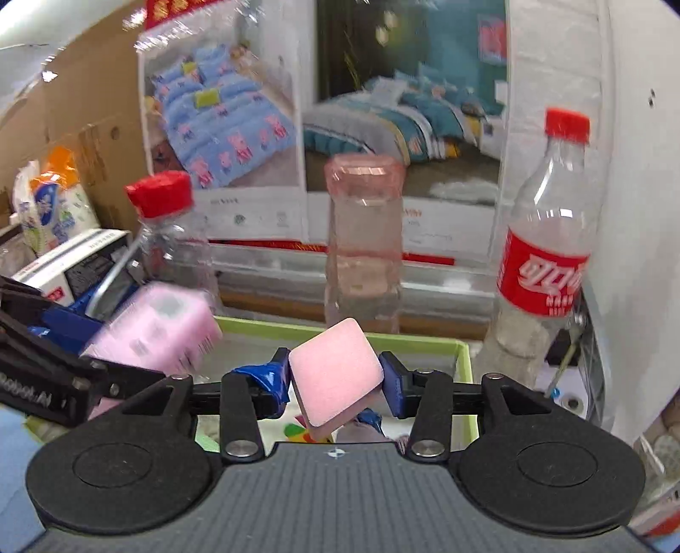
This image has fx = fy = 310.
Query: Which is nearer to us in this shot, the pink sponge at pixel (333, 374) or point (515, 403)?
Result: point (515, 403)
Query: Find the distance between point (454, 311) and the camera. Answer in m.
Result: 0.262
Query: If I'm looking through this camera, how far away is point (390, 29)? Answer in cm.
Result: 21.5
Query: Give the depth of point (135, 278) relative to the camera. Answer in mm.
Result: 266
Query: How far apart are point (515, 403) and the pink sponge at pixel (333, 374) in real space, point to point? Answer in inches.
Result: 2.6
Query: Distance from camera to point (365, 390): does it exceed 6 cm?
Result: yes
